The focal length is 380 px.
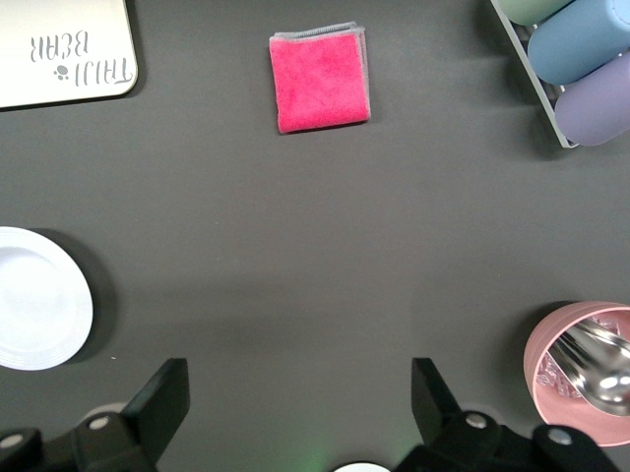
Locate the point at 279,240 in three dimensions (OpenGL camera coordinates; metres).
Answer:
(-0.056, -0.005, -0.545)

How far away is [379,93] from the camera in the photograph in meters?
0.499

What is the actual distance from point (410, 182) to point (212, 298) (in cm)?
33.4

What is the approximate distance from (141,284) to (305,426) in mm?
338

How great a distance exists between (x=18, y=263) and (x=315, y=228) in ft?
1.449

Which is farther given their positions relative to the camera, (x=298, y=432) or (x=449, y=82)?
(x=298, y=432)

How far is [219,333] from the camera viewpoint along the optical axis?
58.0cm

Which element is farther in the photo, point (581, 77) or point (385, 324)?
point (385, 324)

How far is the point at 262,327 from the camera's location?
57.5 centimetres

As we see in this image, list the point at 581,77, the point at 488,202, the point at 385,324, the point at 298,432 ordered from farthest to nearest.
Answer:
the point at 298,432, the point at 385,324, the point at 488,202, the point at 581,77

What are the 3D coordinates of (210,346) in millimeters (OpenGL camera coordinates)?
(-167, -169, -585)

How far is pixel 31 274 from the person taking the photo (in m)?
0.559

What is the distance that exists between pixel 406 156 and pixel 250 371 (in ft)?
1.297

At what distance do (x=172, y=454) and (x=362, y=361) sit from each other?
1.174ft

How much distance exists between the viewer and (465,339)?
56.4cm

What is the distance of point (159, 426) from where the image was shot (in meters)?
0.124

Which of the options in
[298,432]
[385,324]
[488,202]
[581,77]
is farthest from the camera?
[298,432]

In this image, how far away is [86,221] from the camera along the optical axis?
1.811 ft

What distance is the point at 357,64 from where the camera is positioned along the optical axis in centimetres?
47.9

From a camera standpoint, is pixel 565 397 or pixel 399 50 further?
pixel 565 397

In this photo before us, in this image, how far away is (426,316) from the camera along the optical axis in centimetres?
56.0

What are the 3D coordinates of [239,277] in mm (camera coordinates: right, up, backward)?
(-116, -60, -559)

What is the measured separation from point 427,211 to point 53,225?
54.2 centimetres
